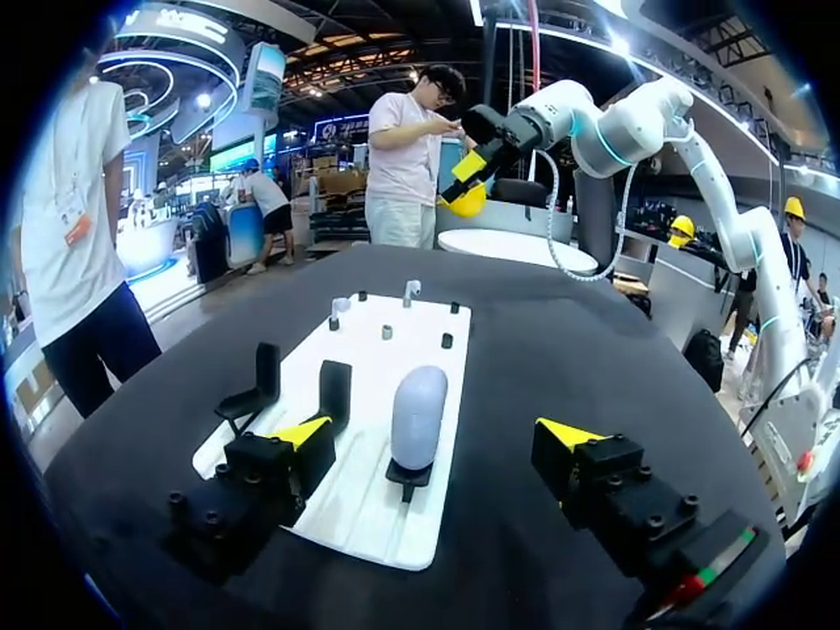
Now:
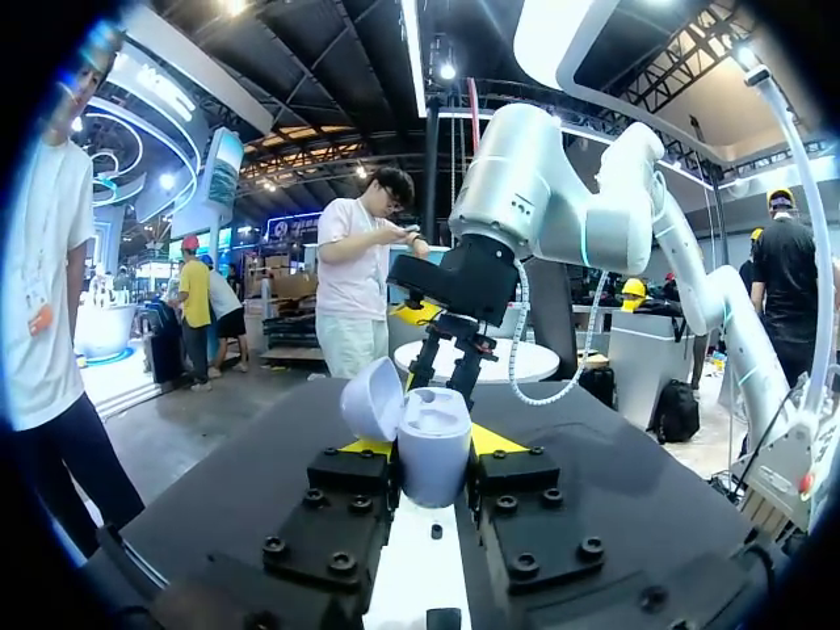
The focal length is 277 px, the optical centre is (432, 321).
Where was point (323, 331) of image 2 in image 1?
[372, 212]
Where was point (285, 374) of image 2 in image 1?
hidden
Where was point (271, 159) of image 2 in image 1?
[315, 67]
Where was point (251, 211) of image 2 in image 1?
[296, 117]
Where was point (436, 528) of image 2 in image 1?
[447, 336]
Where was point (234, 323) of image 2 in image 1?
[280, 219]
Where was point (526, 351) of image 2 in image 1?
[569, 252]
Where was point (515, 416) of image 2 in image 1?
[542, 285]
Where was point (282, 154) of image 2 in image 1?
[328, 61]
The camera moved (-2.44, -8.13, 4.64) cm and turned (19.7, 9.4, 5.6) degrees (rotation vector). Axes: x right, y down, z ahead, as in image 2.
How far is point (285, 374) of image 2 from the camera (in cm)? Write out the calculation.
In image 1: hidden, so can't triangulate
Estimated depth ≈ 263.4 cm
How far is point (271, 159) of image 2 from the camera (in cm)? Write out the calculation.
In image 1: (315, 67)
Lens distortion: too large to triangulate
Estimated depth ≈ 433.3 cm
